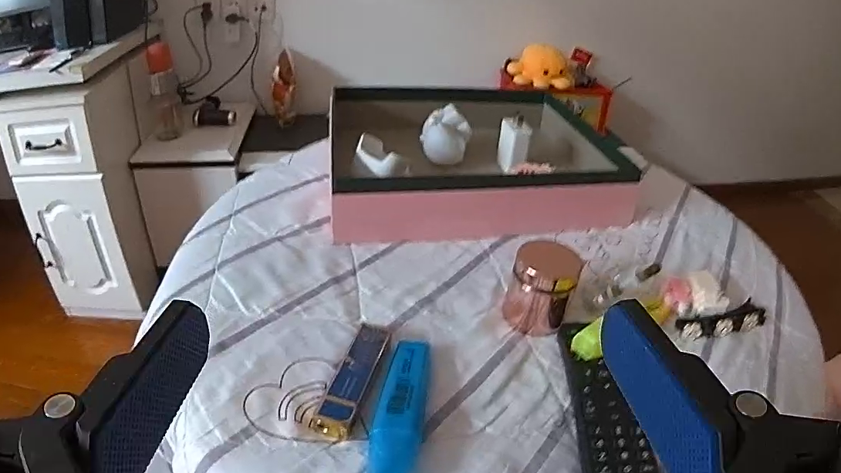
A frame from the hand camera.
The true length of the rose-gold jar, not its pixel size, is 0.064 m.
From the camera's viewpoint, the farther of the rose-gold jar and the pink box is the pink box.
